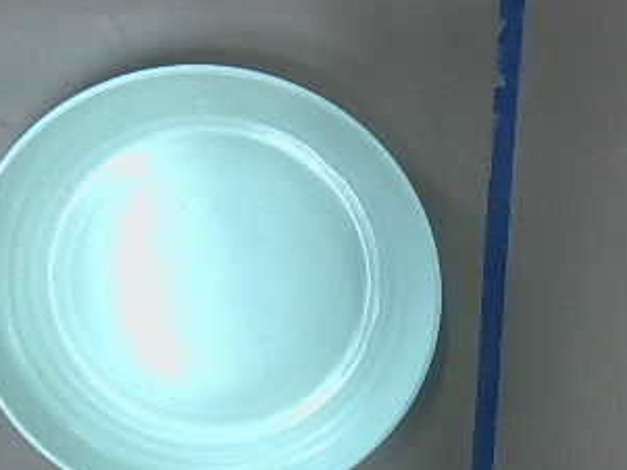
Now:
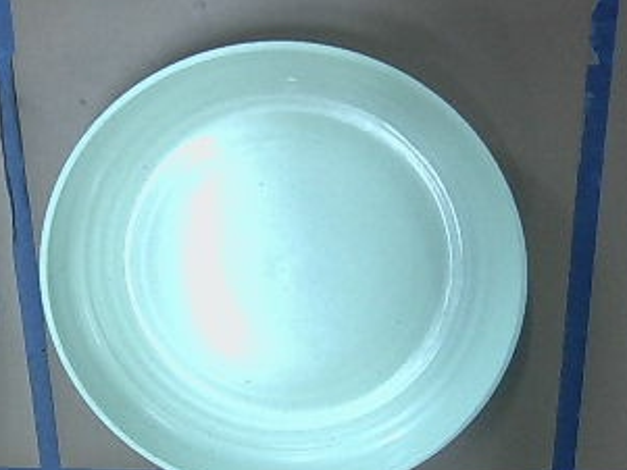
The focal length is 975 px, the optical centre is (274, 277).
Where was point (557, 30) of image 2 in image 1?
[465, 53]
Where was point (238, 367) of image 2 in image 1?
[163, 383]
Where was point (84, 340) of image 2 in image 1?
[8, 360]
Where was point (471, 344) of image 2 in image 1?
[390, 357]
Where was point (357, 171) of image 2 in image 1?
[275, 190]
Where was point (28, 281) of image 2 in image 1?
out of view
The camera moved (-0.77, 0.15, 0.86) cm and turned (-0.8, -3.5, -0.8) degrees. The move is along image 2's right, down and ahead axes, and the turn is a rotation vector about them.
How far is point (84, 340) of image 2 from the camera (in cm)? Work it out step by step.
Same point in image 1: (8, 360)
Lens distortion: small
With the camera's turn undone = (8, 360) rotated by (0.8, 3.5, 0.8) degrees = (70, 342)
Disparity in x = 70 - 84 = -14 px
Pixels from centre = 70 - 274 = -204 px
Depth = (focal length * move right - pixels from centre * move ahead) / disparity = (975 * (-0.77) - (-204) * 0.86) / (-14) = (-750.75 - (-175.44)) / (-14) = -575.31 / (-14) = 41.1 cm
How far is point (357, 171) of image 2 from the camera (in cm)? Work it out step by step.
Same point in image 1: (275, 190)
Lens distortion: small
With the camera's turn undone = (275, 190) rotated by (0.8, 3.5, 0.8) degrees = (336, 177)
Disparity in x = 336 - 357 = -21 px
Pixels from centre = 336 - 274 = 62 px
Depth = (focal length * move right - pixels from centre * move ahead) / disparity = (975 * (-0.77) - 62 * 0.86) / (-21) = (-750.75 - 53.32) / (-21) = -804.07 / (-21) = 38.3 cm
